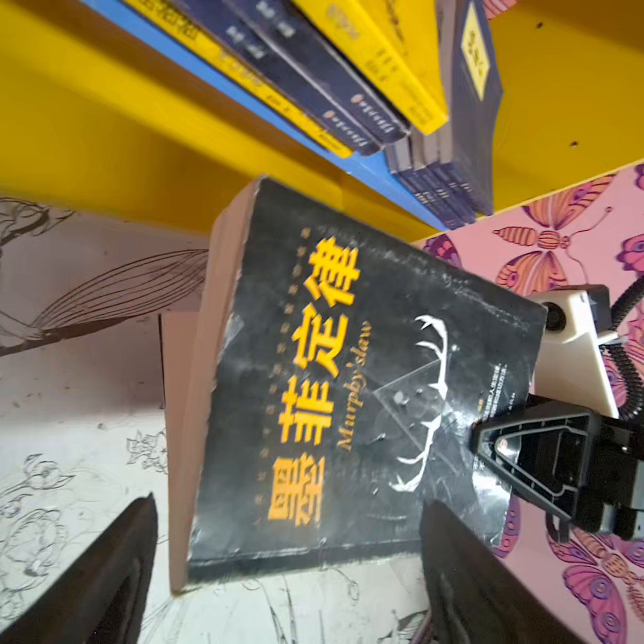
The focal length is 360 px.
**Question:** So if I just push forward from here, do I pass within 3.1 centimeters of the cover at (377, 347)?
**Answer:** no

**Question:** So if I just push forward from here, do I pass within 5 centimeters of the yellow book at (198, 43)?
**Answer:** no

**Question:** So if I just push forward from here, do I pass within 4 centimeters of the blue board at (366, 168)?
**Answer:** no

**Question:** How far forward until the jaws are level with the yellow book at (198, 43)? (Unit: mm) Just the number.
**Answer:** 90

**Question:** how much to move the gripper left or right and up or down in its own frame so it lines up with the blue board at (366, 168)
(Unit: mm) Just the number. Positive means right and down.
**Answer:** (58, -61)

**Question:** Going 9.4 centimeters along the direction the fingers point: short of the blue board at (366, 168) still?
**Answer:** yes

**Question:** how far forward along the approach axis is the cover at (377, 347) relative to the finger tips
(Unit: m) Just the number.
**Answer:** 0.084

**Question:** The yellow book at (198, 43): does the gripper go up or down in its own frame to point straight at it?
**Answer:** up

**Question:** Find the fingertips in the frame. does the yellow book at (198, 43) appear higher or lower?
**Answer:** higher

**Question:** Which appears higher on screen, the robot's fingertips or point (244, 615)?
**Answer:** the robot's fingertips

